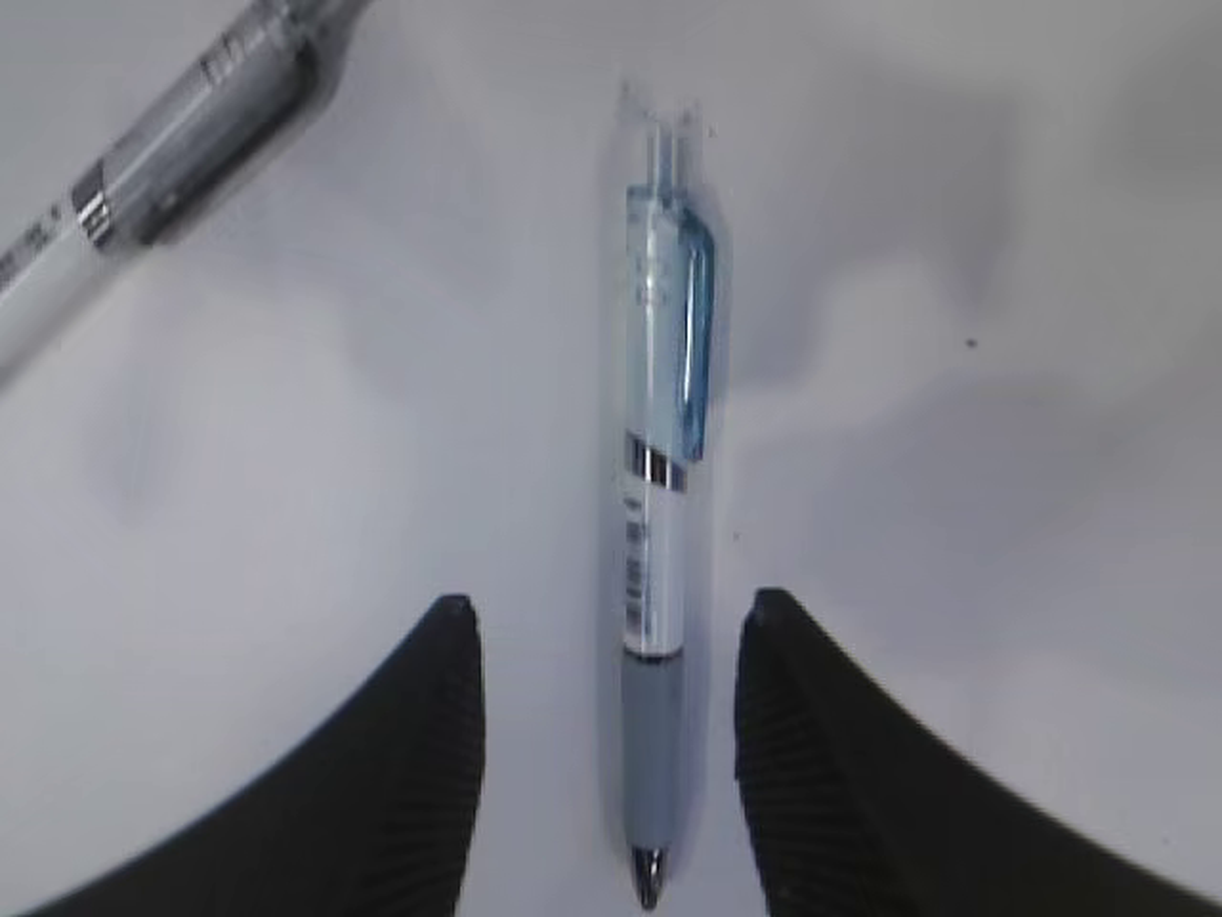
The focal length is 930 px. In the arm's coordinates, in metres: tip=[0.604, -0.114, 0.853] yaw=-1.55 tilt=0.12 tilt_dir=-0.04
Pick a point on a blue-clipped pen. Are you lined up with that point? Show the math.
Blue-clipped pen: pixel (657, 497)
Going straight down, the gripper lands at: (596, 460)
Offset right in the picture ≈ 0.011 m
Offset up in the picture ≈ -0.005 m
Picture right, in the arm's axes = (cos(yaw), sin(yaw)) = (cos(-1.55), sin(-1.55)) = (0.021, -1.000)
Picture up, in the arm's axes = (-sin(yaw), cos(yaw)) = (1.000, 0.021)
Move = offset right · picture right + offset up · picture up = 0.011 · (0.021, -1.000) + (-0.005) · (1.000, 0.021) = (-0.005, -0.011) m
New position = tip + move = (0.604, -0.114) + (-0.005, -0.011) = (0.599, -0.125) m
Distance to move = √((-0.005)² + (-0.011)²) = 0.012 m
Lined up (within 0.02 m)? 0.012 < 0.02, so yes
